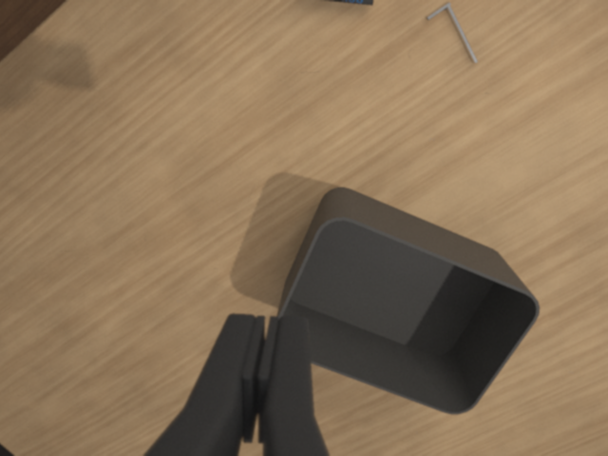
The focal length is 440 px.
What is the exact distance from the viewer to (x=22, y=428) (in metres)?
0.503

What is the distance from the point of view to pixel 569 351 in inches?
16.29

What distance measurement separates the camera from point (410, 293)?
40.1cm

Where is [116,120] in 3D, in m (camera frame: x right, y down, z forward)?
(-0.154, -0.089, 0.369)

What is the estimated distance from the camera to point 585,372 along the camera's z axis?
1.382ft

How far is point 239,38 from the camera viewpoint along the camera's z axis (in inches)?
13.32

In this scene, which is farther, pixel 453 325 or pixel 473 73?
pixel 453 325

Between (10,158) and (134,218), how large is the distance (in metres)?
0.113

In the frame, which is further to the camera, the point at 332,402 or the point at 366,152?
the point at 332,402

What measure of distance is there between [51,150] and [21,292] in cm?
15.1

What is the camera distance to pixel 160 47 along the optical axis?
1.133ft

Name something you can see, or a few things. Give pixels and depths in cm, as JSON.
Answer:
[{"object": "bin", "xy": [406, 302], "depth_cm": 40.5}, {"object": "hex key", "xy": [457, 26], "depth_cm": 32.0}]

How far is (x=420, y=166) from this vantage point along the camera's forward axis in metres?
0.362

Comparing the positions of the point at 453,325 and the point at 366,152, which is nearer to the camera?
the point at 366,152

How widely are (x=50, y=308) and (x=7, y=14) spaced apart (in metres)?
0.995

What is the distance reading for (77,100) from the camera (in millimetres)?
366

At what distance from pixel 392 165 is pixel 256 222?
12.9 cm

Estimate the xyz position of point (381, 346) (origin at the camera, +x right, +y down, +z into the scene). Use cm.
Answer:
(7.3, 11.0, 40.4)
